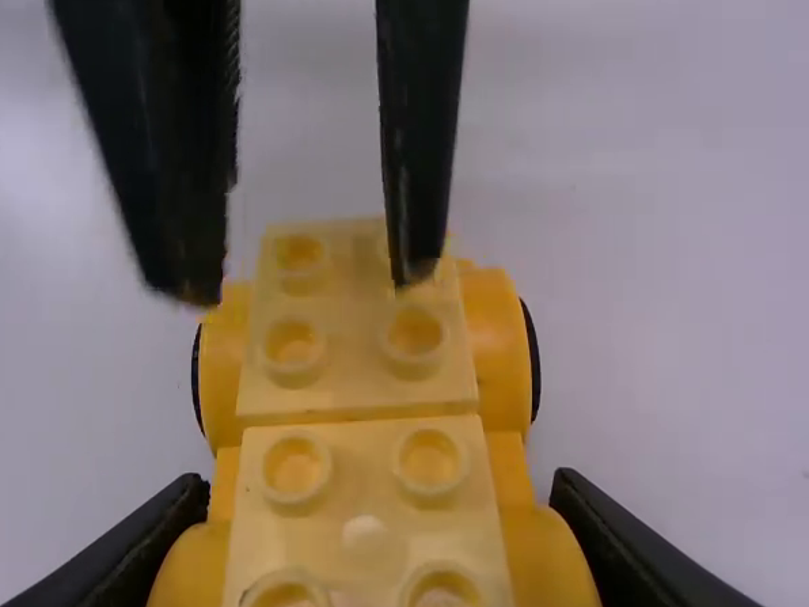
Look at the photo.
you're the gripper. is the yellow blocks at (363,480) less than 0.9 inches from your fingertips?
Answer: no
